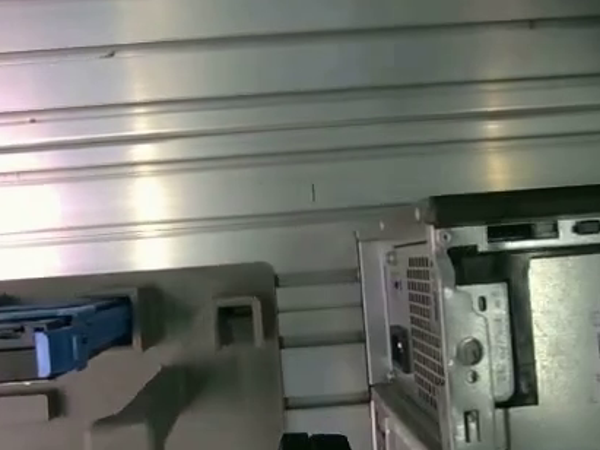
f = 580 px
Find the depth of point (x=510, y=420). 0.220 m
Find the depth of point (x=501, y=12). 0.396 m
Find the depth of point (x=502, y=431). 0.220 m
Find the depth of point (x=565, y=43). 0.397 m
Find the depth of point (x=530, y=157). 0.390 m
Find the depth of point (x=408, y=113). 0.387 m
